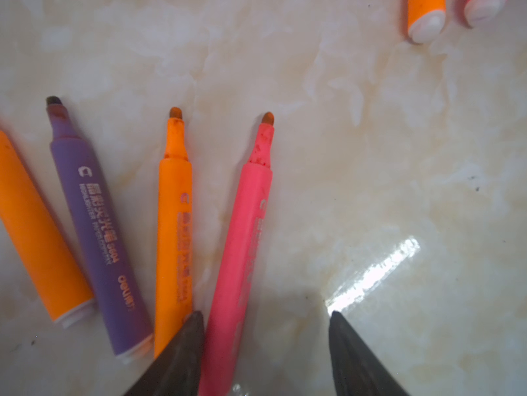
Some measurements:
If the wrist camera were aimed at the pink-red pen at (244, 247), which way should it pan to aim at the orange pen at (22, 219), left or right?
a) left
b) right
a) left

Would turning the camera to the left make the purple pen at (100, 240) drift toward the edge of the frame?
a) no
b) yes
a) no

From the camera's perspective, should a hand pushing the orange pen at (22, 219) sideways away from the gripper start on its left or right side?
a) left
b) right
b) right

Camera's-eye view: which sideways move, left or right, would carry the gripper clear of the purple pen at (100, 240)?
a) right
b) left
a) right

